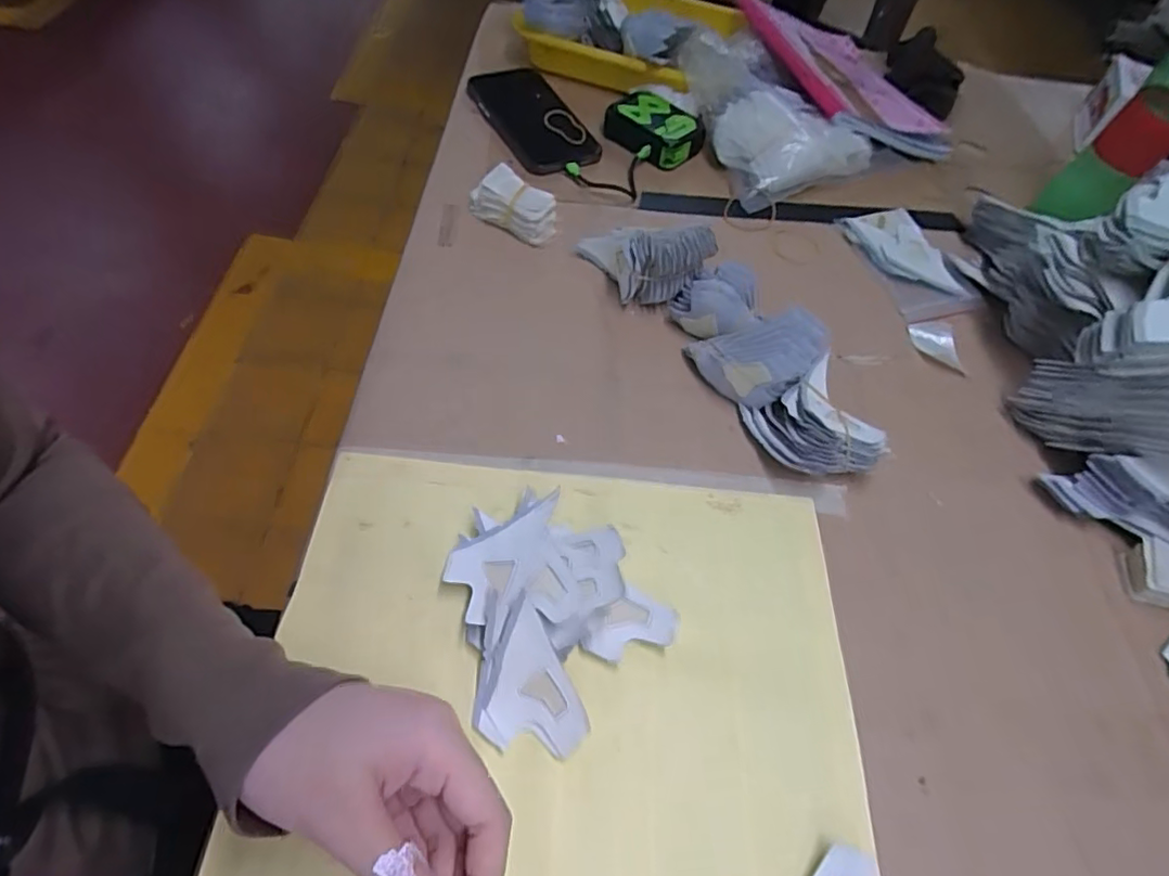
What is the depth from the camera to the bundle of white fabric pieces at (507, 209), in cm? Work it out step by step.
Edge pixels: (478, 182), (554, 234)
Actual size across the view ≈ 7.9 cm
Apparent size = √((554 - 478)² + (234 - 182)²) = 92 px
Focal length ≈ 630 px
Depth = focal length · actual size / apparent size = 630 · 7.9 / 92 = 54.1 cm
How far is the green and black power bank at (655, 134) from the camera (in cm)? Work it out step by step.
Edge pixels: (609, 105), (697, 154)
Actual size across the view ≈ 10.0 cm
Apparent size = √((697 - 609)² + (154 - 105)²) = 101 px
Depth = focal length · actual size / apparent size = 630 · 10.0 / 101 = 62.4 cm
